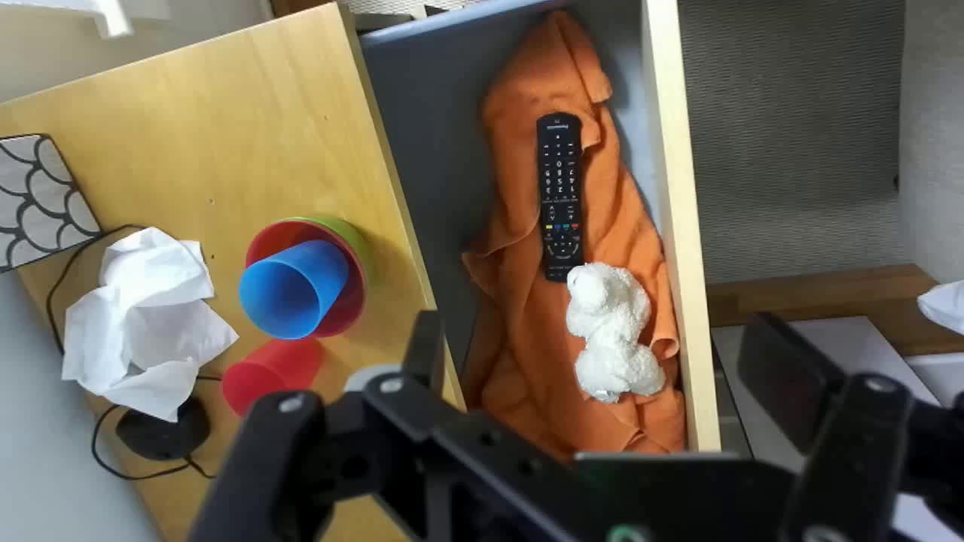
(1) Where would you grab the blue cup at pixel [299, 268], its right or left side, to pull it in toward the middle of the image?
Solution: right
(2) Would the blue cup at pixel [299, 268] sit on the left once the photo is rotated through 180 degrees?
Solution: no
